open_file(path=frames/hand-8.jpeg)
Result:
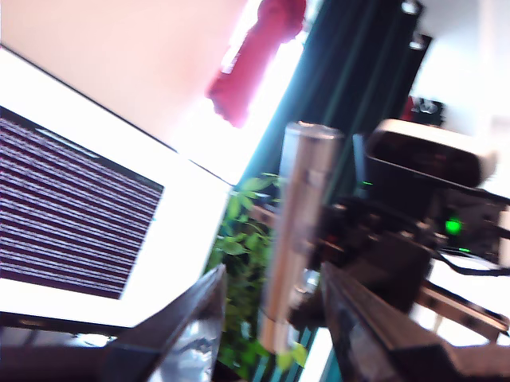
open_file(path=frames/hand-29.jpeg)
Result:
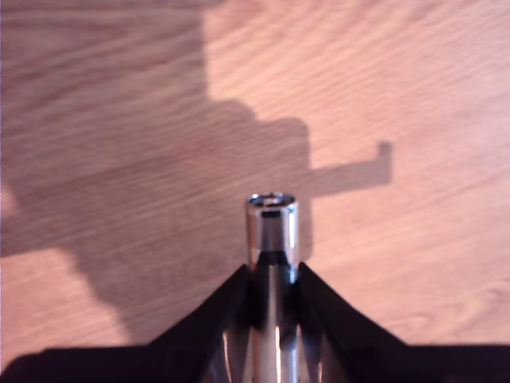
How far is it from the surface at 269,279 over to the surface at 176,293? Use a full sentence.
The straight-line distance between the surface at 269,279 and the surface at 176,293 is 6.6 cm.
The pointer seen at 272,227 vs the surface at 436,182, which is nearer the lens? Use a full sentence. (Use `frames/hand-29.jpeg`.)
Of the pointer seen at 272,227 and the surface at 436,182, the one in front from the camera's view is the pointer seen at 272,227.
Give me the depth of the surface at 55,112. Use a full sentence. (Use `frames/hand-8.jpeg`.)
The surface at 55,112 lies at roughly 49.5 cm from the camera.
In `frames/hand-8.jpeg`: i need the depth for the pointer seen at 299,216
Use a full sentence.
Along the camera's viewing axis, the pointer seen at 299,216 is 12.9 cm out.
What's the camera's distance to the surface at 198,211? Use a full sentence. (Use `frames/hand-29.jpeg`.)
The camera sees the surface at 198,211 at a depth of 16.1 cm.
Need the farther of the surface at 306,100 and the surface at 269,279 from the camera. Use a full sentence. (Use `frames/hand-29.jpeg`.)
In terms of distance to the camera, between the surface at 306,100 and the surface at 269,279 the larger belongs to the surface at 306,100.
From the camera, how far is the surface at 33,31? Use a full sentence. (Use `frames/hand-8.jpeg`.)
Relative to the camera, the surface at 33,31 sits at a depth of 47.6 cm.
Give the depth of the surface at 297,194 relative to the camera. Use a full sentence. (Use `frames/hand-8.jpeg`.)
The distance between the lens and the surface at 297,194 is 12.4 cm.
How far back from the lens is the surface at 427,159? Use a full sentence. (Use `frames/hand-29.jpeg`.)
The depth of the surface at 427,159 is 18.3 cm.
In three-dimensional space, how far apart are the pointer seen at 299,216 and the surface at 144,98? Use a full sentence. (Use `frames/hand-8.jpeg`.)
The real-world distance between the pointer seen at 299,216 and the surface at 144,98 is approximately 56.2 cm.
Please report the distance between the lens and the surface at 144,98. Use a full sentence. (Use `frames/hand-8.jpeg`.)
Measured from the camera, the surface at 144,98 is 61.6 cm away.
